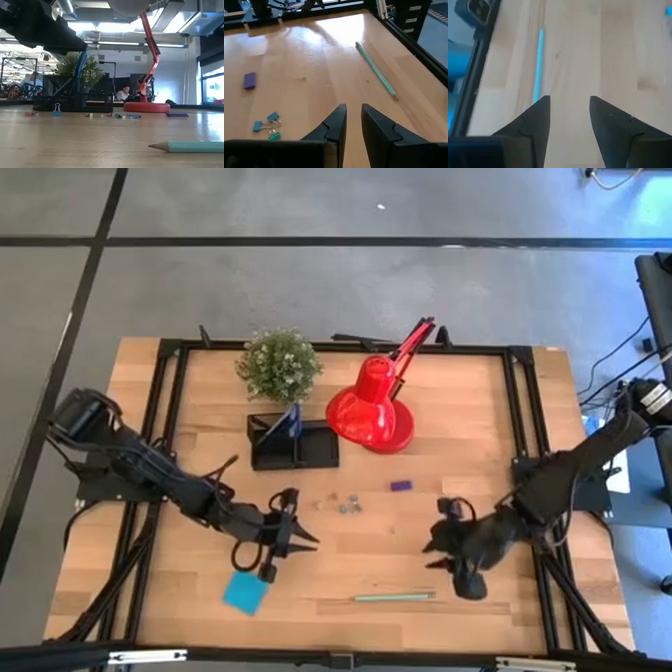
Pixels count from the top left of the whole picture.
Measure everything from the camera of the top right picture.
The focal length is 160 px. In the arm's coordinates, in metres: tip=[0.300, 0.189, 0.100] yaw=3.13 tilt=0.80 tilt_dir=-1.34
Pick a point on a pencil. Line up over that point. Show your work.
Pencil: at (539, 62)
Going straight down, the gripper lands at: (586, 125)
Offset right in the image ≈ -0.068 m
Offset up in the image ≈ 0.098 m
Image right, in the arm's axes = (cos(yaw), sin(yaw)) = (cos(3.13), sin(3.13)) = (-1.000, 0.012)
Image up, in the arm's axes = (-sin(yaw), cos(yaw)) = (-0.012, -1.000)
Move = offset right × image right + offset up × image up = -0.068 × (-1.000, 0.012) + 0.098 × (-0.012, -1.000) = (0.067, -0.099) m
New position = tip + move = (0.300, 0.189) + (0.067, -0.099) = (0.367, 0.090) m
Distance to move = √(0.067² + (-0.099)²) = 0.120 m
Lined up to begin with (within 0.02 m)? 0.120 ≥ 0.02, so no
